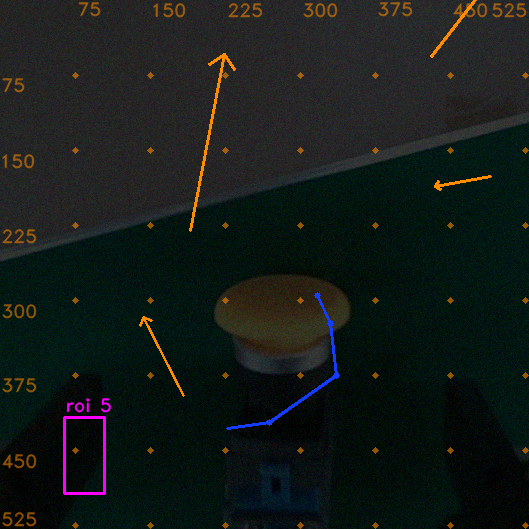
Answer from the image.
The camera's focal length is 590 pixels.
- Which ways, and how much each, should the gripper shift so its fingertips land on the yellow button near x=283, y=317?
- Right: 2mm, then up: 23mm, then back: 2mm.
